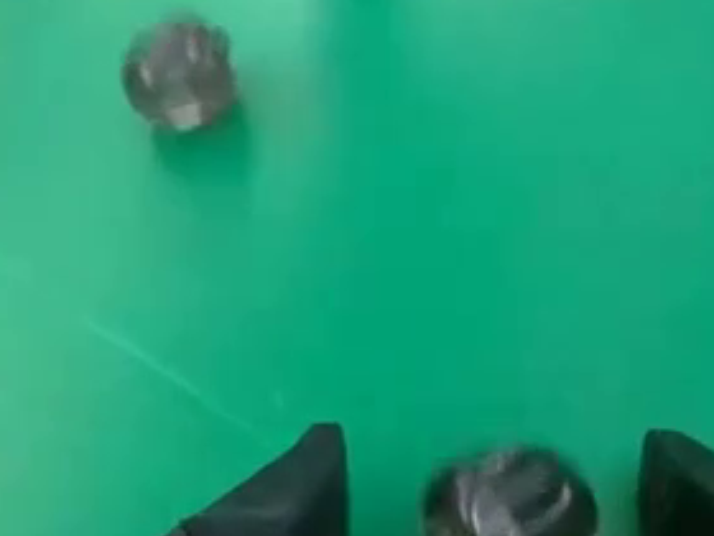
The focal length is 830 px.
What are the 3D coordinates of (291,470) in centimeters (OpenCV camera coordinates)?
(-0.7, 2.2, 9.0)

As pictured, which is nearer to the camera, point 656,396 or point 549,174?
point 656,396

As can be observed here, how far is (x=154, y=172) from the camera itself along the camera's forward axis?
0.167m

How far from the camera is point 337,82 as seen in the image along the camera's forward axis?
0.177m

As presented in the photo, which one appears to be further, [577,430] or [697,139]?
[697,139]

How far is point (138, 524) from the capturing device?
0.396ft

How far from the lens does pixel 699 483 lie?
0.275 ft

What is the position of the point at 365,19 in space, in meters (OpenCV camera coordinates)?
(0.003, -0.056, 0.190)

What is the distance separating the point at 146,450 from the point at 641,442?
0.075 m

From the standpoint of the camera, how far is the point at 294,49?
18.6cm

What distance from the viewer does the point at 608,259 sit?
139 mm

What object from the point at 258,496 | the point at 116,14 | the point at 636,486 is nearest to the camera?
the point at 258,496

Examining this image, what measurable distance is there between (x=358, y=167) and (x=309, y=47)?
0.131ft

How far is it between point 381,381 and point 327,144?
56 millimetres

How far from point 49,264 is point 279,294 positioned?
1.75 inches

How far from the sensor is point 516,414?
0.123 m

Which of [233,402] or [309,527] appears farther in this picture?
[233,402]

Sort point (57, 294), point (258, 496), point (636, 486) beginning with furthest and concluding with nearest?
1. point (57, 294)
2. point (636, 486)
3. point (258, 496)

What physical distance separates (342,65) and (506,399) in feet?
0.289

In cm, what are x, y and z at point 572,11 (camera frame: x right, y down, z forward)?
(4.8, -5.6, 18.2)

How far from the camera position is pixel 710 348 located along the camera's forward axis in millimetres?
126

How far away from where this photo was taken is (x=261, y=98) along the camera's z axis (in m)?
0.177

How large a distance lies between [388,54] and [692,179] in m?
0.070
